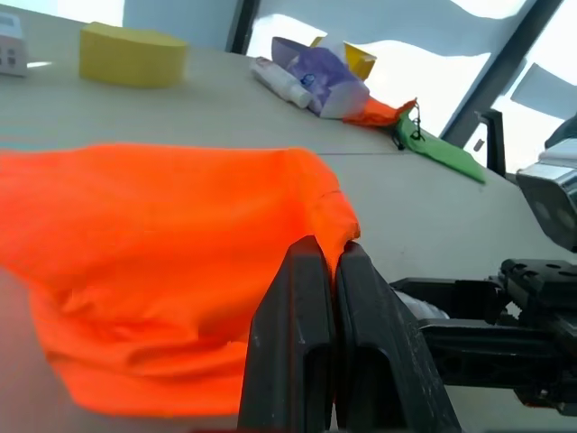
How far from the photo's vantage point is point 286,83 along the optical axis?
0.543 metres

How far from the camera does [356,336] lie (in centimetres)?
6.2

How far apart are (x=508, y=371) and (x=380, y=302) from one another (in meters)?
0.106

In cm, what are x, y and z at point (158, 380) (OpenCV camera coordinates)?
(-4.7, 5.8, 12.8)

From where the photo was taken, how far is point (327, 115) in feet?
1.825

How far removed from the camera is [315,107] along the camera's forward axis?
547mm

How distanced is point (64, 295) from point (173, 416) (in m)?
0.064

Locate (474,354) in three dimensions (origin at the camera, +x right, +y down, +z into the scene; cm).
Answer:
(7.1, 5.1, 13.4)

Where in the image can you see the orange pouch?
[153, 244]

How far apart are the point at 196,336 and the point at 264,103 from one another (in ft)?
1.453

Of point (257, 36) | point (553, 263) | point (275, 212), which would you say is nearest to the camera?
point (275, 212)

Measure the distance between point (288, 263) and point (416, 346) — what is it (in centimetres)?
3.0

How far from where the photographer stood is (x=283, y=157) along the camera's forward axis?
128 millimetres

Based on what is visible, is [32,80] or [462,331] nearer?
[462,331]

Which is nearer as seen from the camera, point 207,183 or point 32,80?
point 207,183

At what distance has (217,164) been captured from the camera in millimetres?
138

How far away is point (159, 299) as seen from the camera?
0.441ft

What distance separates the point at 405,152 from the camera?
1.854 feet
